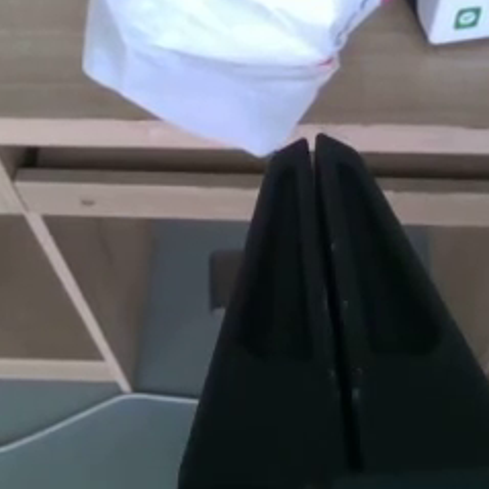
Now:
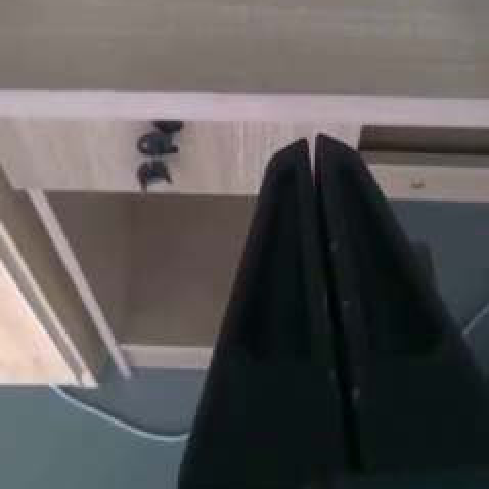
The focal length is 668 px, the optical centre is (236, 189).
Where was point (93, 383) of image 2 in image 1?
out of view
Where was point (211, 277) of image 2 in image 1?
[33, 288]
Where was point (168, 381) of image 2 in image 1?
out of view
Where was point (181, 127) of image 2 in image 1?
out of view
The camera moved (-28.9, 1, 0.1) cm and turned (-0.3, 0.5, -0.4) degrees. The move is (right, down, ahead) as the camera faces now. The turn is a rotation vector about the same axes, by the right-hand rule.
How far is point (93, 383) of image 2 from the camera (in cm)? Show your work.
In image 1: out of view, so can't triangulate
Estimated depth ≈ 102.8 cm
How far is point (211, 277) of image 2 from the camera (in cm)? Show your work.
In image 1: (33, 288)
Lens distortion: small
With the camera's turn undone = (33, 288) rotated by (0.3, -0.5, 0.4) degrees = (26, 283)
Disparity in x = 26 - 211 = -185 px
Pixels from centre = 26 - 236 = -210 px
Depth = (focal length · move right - pixels from centre · move ahead) / disparity = (668 · (-28.9) - (-210) · 0.1) / (-185) = (-19305.2 - (-21)) / (-185) = -19284.2 / (-185) = 104.2 cm
